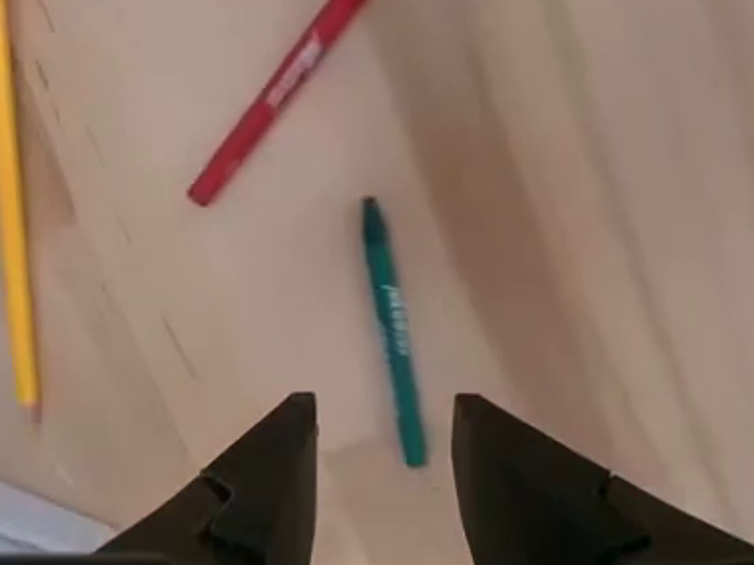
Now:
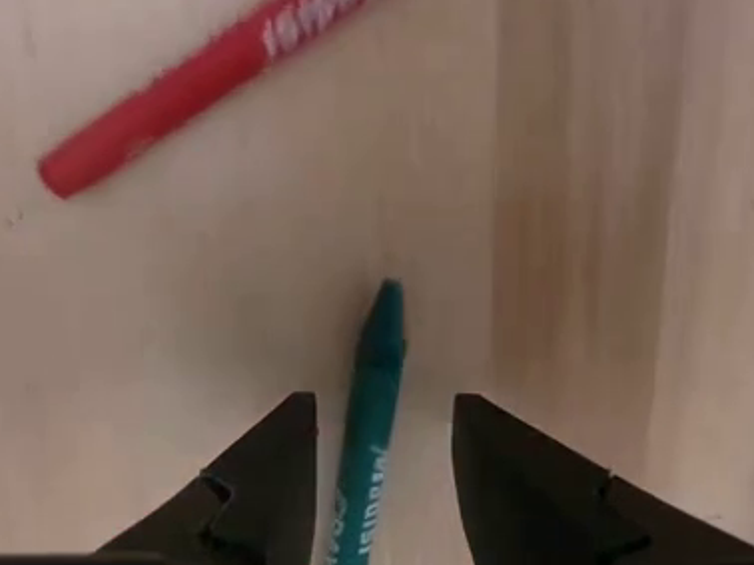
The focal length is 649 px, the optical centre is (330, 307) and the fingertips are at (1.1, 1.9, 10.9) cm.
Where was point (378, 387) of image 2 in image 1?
[380, 256]
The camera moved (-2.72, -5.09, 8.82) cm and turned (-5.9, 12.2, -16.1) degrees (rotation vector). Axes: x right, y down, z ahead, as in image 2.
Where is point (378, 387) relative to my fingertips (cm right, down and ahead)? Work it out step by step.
Same point in image 1: (380, 256)
Lens distortion: small
With the camera's turn undone = (380, 256) rotated by (5.9, -12.2, 16.1) degrees = (265, 185)
Parallax in y = 185 − 387 = -202 px
Pixels from centre = 185 − 307 = -122 px
Depth = (focal length × move down − pixels from centre × move ahead) ÷ parallax = (649 × (-5.09) − (-122) × 8.82) ÷ (-202) = (-3303.41 − (-1076.04)) ÷ (-202) = -2227.37 ÷ (-202) = 11.0 cm
Right of the camera = (x − centre x) × depth ÷ focal length = (378 − 330) × 11.0 ÷ 649 = 0.8 cm
Down from the camera = (y − centre y) × depth ÷ focal length = (387 − 307) × 11.0 ÷ 649 = 1.4 cm
Offset = (right, down, depth) − fingertips = (0.8, 1.4, 11.0) − (1.1, 1.9, 10.9) = (-0.3, -0.5, 0.1) cm
Between the fingers? yes
